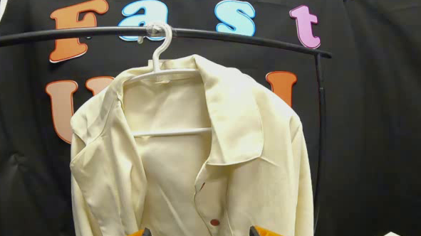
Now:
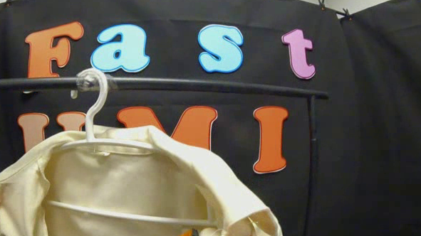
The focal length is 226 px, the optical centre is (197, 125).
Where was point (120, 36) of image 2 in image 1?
[143, 10]
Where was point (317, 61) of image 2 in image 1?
[322, 34]
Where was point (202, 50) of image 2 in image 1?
[219, 22]
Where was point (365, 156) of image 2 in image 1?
[368, 123]
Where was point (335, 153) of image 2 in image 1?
[341, 119]
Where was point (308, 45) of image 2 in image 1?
[313, 19]
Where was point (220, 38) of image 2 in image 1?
[234, 11]
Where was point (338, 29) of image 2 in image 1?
[340, 7]
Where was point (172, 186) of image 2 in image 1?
hidden
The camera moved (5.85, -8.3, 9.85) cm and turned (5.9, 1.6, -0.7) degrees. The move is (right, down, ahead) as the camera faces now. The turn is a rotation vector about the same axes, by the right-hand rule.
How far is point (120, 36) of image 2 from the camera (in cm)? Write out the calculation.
Same point in image 1: (143, 10)
Lens distortion: too large to triangulate
Estimated depth ≈ 84.7 cm
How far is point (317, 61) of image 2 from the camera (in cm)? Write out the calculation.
Same point in image 1: (322, 34)
Lens distortion: too large to triangulate
Estimated depth ≈ 100.9 cm
